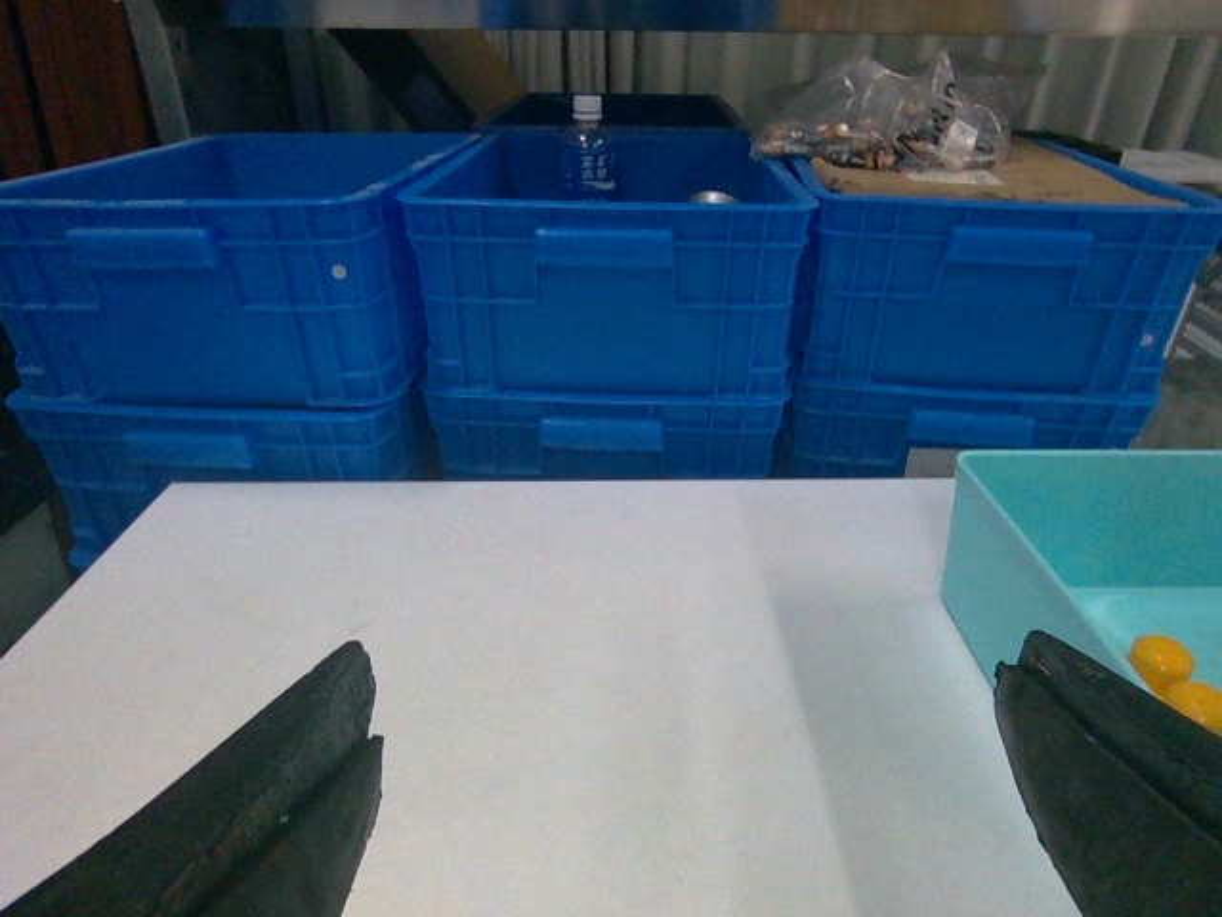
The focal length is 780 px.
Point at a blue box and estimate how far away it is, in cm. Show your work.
Pixel: (646, 295)
Edges: (421, 264), (797, 264)
Size in the image = 797 - 421 = 376 px
Actual size ≈ 28.7 cm
Depth = focal length * actual size / size in the image = 780 * 28.7 / 376 = 59.5 cm
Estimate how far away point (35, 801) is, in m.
0.36
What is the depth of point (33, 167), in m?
0.79
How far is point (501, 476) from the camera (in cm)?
68.4
